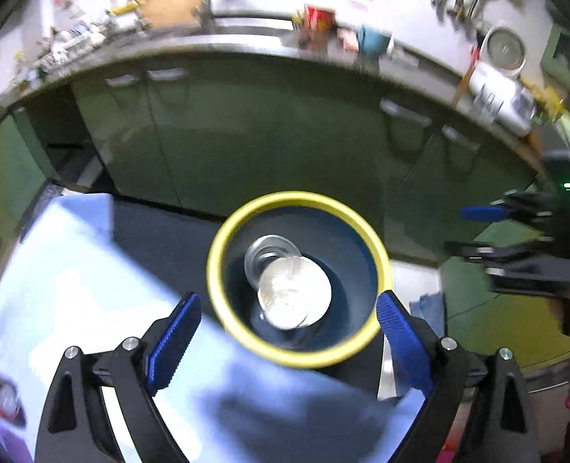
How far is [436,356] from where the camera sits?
6.2 cm

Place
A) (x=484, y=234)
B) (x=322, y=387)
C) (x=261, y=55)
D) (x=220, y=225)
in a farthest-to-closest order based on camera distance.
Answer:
1. (x=220, y=225)
2. (x=484, y=234)
3. (x=261, y=55)
4. (x=322, y=387)

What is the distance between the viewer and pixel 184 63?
1.437 feet

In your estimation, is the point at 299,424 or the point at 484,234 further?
the point at 484,234

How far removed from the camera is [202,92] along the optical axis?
0.51 metres

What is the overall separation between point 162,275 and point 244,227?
76.9 centimetres

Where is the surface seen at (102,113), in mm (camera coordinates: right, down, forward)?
(-660, -427, 573)

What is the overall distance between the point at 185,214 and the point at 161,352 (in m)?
1.09

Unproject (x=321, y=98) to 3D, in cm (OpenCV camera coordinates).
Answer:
(8.6, -31.6, 48.8)

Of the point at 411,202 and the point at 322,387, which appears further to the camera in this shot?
the point at 411,202

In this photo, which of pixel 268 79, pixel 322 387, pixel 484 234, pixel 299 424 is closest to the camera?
pixel 299 424

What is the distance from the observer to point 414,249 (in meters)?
0.94

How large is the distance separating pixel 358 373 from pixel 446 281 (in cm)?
62.5

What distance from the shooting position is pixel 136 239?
0.96 meters

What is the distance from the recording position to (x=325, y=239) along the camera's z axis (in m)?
0.38

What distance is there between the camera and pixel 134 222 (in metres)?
1.01

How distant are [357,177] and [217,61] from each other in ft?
1.69

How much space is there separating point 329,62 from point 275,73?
129 mm

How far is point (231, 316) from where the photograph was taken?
235mm

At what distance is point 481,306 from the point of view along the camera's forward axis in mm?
639

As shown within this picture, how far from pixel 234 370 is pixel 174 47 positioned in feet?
2.20

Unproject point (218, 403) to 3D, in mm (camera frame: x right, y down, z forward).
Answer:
(-56, 144, 152)
